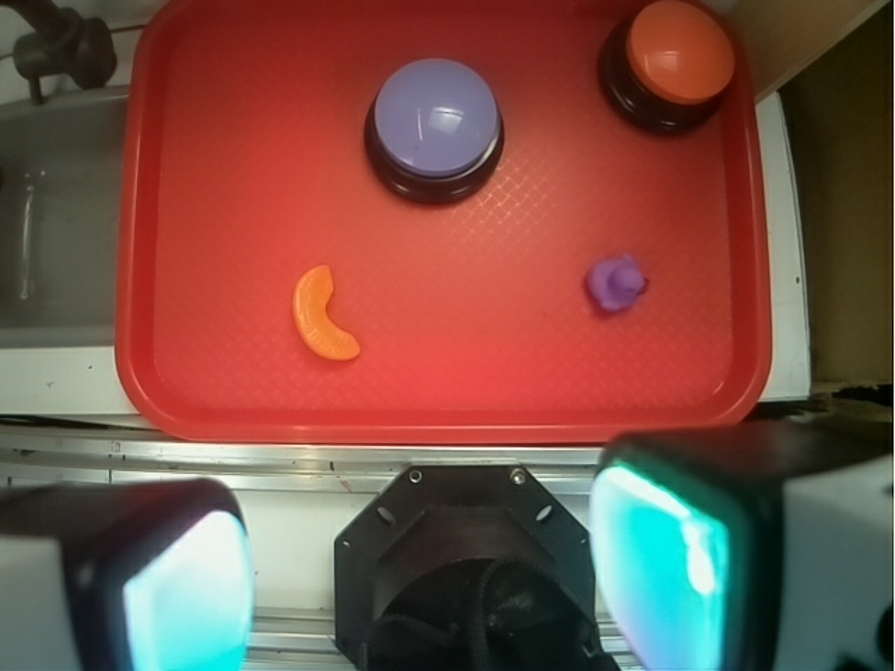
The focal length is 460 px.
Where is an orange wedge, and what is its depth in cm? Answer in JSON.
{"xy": [327, 341], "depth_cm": 28.3}
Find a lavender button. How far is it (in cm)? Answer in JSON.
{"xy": [437, 118], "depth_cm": 27.5}
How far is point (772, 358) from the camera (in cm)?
28.9
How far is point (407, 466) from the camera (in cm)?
28.6
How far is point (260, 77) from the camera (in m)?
0.304
